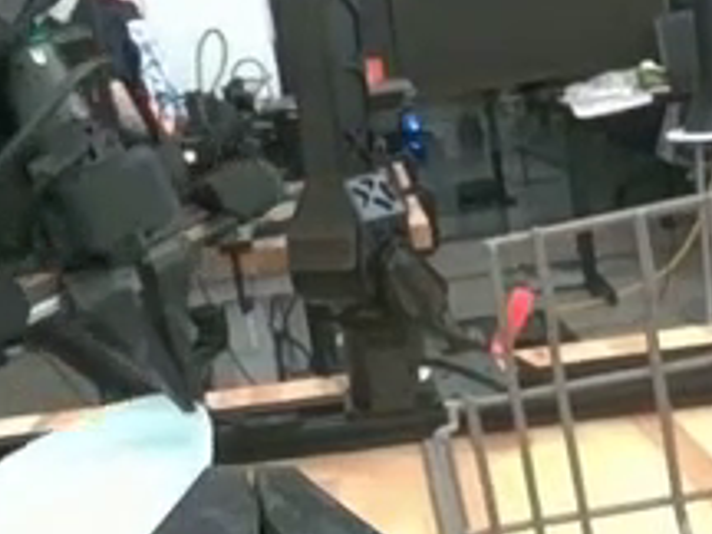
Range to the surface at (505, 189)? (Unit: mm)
About 4224 mm.
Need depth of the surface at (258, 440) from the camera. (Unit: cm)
About 75.9 cm.
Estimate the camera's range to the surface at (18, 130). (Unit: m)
About 0.514 m.
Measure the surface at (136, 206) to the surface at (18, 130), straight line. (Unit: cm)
About 6.9 cm.
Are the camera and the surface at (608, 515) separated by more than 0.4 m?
Yes.
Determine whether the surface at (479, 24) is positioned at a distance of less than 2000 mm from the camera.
No.
